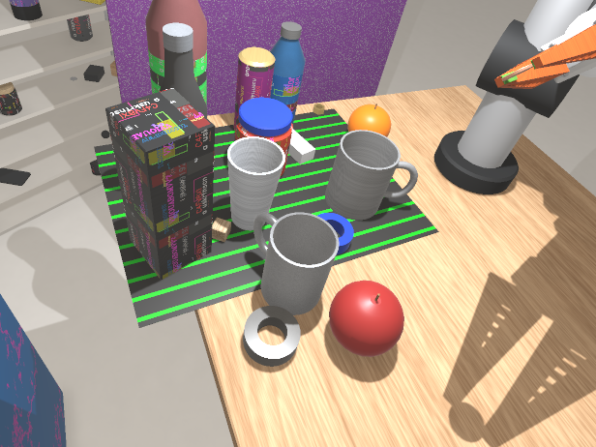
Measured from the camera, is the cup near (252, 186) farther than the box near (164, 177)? Yes.
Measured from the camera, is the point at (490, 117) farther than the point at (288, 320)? Yes.
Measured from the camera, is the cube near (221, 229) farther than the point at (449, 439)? Yes.
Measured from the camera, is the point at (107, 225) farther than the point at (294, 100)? Yes.
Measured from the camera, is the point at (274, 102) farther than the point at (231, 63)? No.
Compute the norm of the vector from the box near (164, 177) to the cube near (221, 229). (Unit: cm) 15.6 cm.
